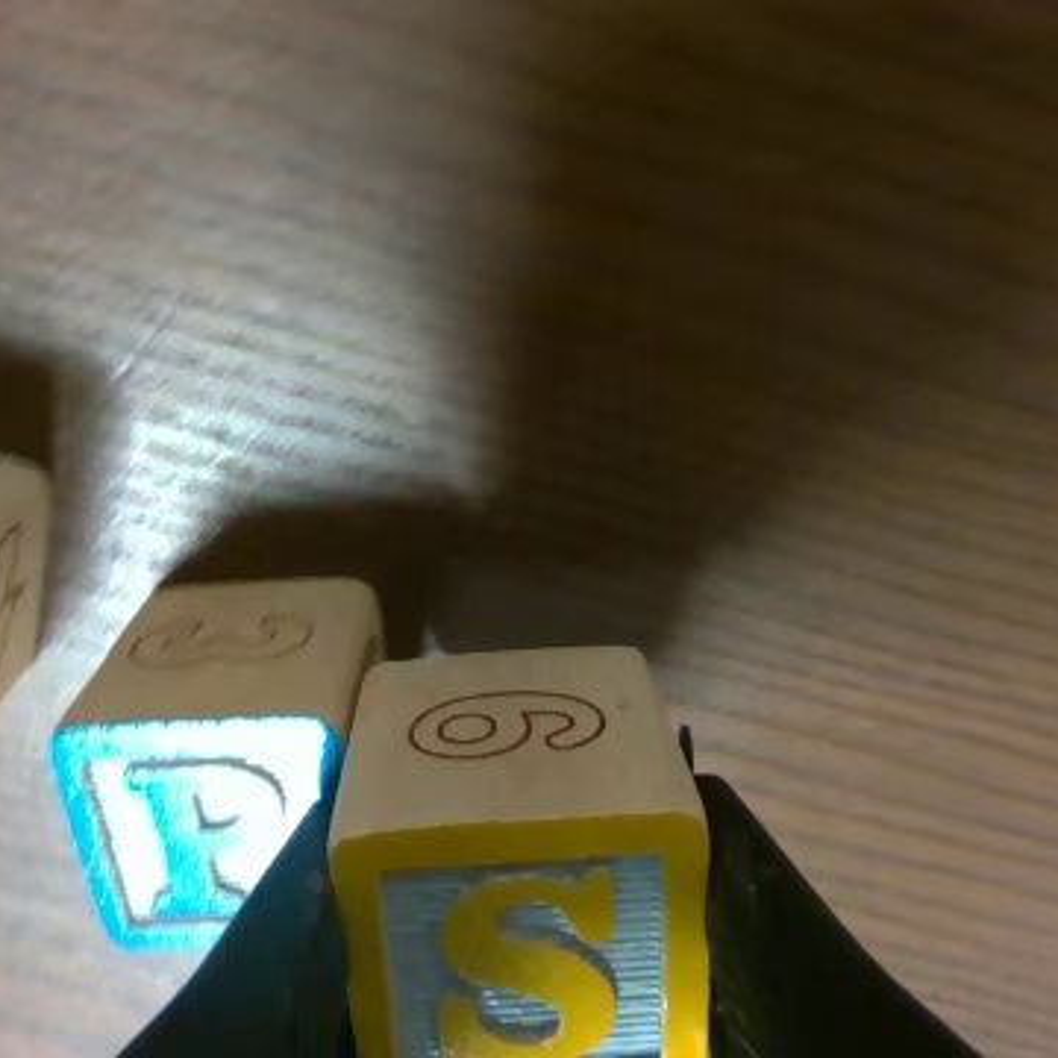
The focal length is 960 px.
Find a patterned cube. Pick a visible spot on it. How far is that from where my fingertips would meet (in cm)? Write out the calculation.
Where the fingertips would meet: pixel (494, 874), depth ≈ 9.5 cm
Patterned cube: pixel (201, 733), depth ≈ 9.2 cm
Forward = object depth − fingertip depth = 9.2 − 9.5 = -0.3 cm
Right of the fingertips ≈ -2.8 cm
Down from the fingertips ≈ -1.5 cm
Distance = √(forward² + right² + down²) = √((-0.3)² + (-2.8)² + (-1.5)²) = 3.2 cm
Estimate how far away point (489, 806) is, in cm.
7.7
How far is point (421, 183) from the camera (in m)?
0.100
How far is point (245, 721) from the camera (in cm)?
9.2
